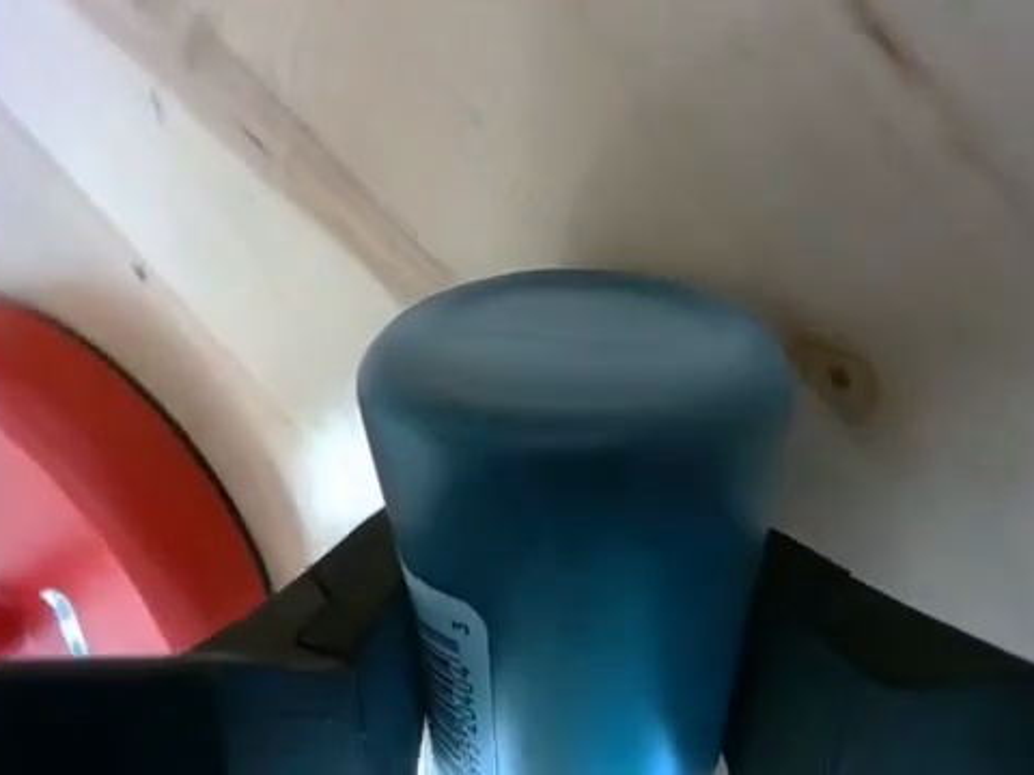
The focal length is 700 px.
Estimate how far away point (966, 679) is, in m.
0.049
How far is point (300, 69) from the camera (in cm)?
10.6
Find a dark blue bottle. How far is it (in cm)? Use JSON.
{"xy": [563, 474], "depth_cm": 6.2}
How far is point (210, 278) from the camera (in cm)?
13.6
